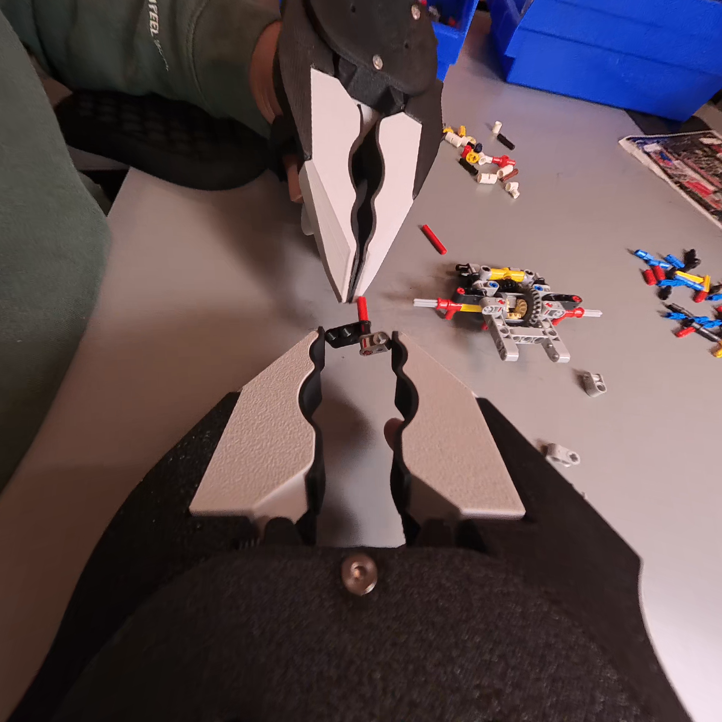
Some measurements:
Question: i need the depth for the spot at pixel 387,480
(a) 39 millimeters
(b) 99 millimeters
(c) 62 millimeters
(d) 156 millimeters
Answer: (d) 156 millimeters

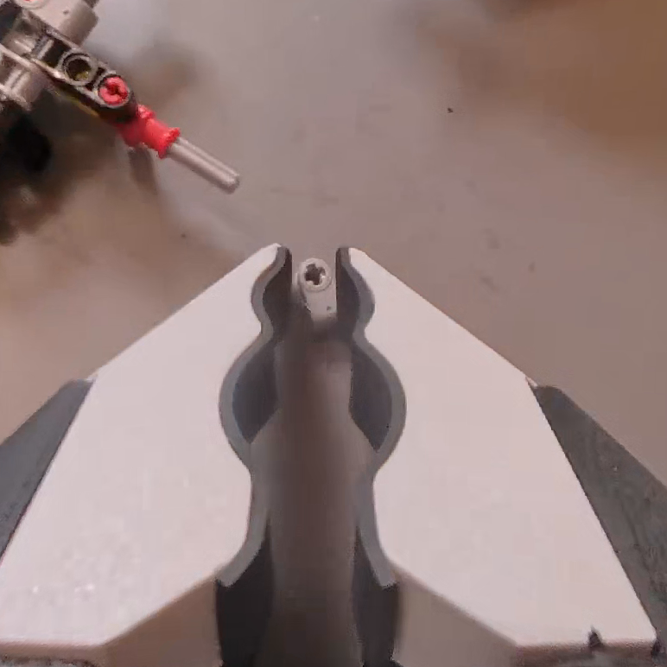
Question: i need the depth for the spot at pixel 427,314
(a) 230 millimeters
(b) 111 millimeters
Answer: (b) 111 millimeters

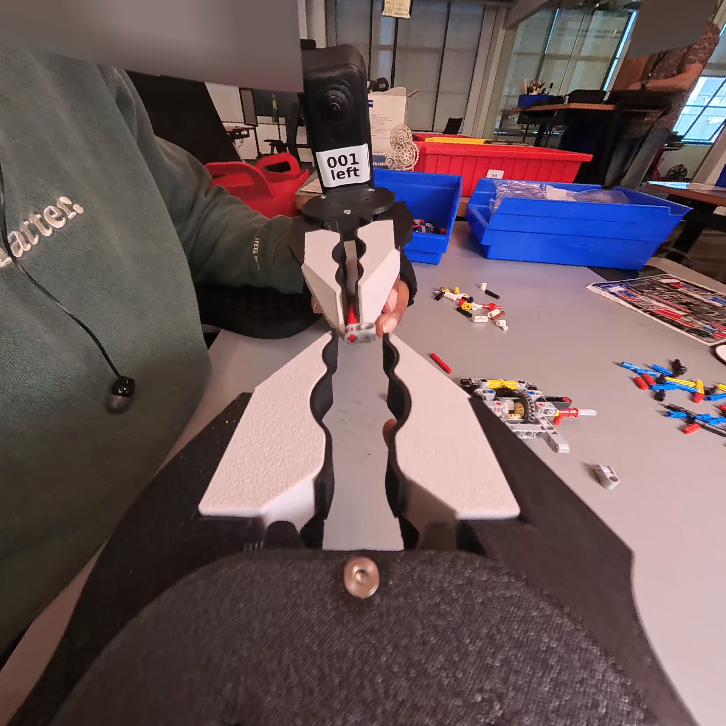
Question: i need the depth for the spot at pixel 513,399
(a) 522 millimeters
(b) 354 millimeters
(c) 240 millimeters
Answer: (c) 240 millimeters

